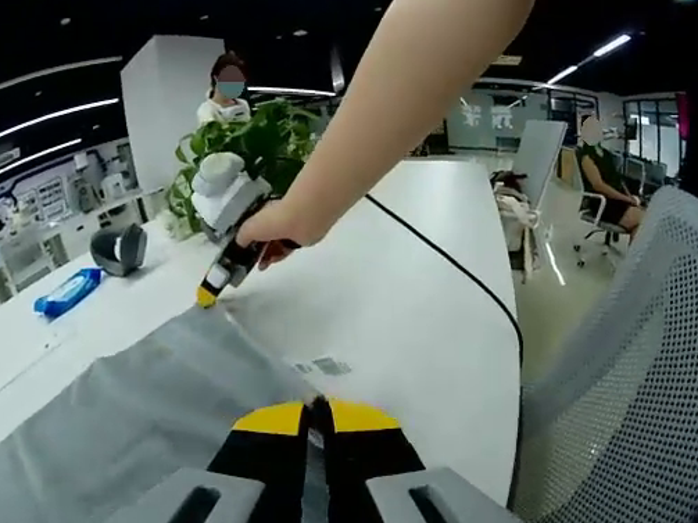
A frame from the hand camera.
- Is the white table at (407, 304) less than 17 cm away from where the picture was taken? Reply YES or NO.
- NO
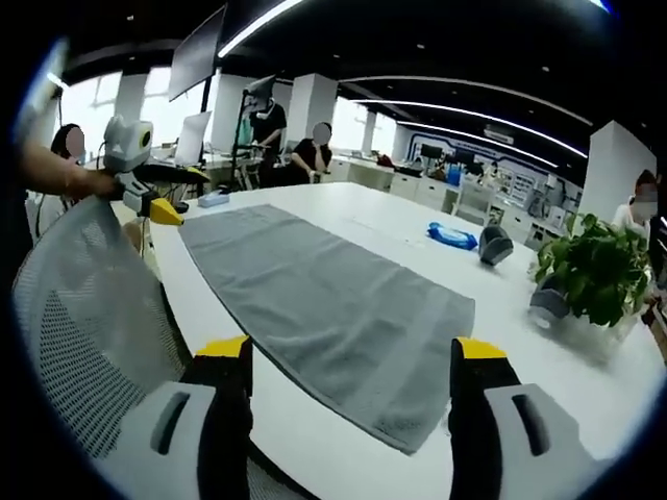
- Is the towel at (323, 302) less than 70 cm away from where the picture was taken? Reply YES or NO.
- YES
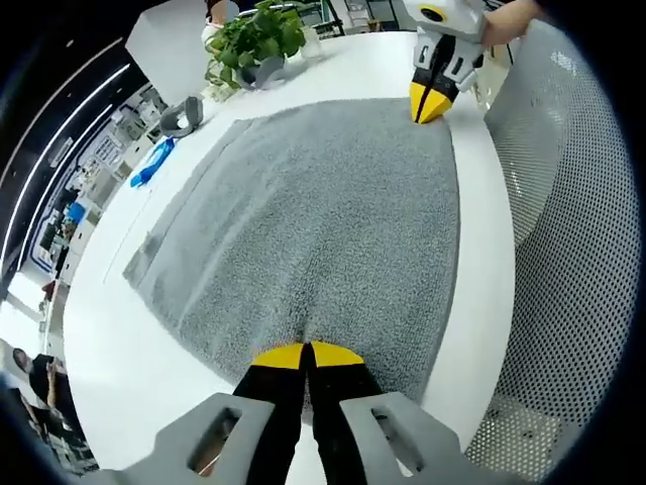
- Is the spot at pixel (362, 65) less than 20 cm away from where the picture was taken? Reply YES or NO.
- NO
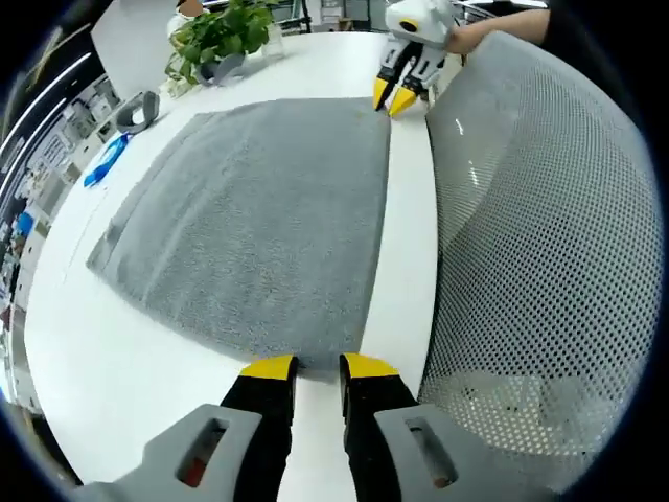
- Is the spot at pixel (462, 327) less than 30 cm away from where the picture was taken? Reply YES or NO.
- YES
